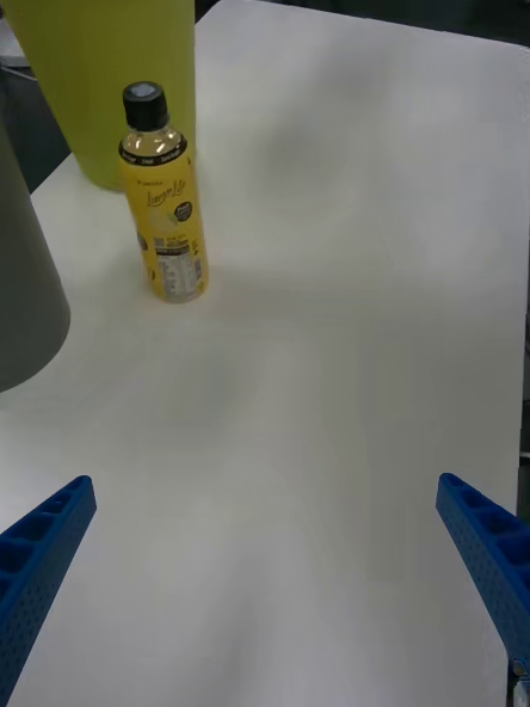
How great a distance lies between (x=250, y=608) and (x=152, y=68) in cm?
50.2

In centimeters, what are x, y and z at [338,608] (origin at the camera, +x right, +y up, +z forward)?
(5.4, -18.6, 34.0)

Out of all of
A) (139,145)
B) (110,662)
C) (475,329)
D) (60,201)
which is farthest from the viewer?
(60,201)

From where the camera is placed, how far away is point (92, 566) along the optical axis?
1.158 ft

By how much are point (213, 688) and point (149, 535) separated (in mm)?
113

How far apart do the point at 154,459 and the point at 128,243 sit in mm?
267

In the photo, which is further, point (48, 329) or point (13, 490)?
point (48, 329)

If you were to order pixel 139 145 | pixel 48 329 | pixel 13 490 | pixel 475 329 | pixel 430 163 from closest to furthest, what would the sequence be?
pixel 139 145 → pixel 13 490 → pixel 48 329 → pixel 475 329 → pixel 430 163

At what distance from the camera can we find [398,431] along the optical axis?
41.7cm

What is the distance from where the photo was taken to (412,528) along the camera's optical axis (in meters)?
0.371

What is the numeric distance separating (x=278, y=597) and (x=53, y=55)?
52.3cm

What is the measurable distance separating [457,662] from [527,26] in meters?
3.387

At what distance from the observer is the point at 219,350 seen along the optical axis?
0.461 m

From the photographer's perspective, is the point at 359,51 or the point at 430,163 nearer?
the point at 430,163

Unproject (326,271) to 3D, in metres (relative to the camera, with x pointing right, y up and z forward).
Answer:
(0.068, 0.091, 0.521)

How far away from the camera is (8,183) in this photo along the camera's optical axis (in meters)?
0.332

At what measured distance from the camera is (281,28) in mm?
851

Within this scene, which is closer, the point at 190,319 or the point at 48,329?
the point at 48,329

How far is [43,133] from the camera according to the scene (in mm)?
1863

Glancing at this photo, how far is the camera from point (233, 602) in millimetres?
341

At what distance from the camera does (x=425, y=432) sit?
41.7cm

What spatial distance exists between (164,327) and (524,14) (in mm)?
3389

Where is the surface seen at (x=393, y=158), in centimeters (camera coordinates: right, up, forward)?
(17.6, 26.8, 63.9)
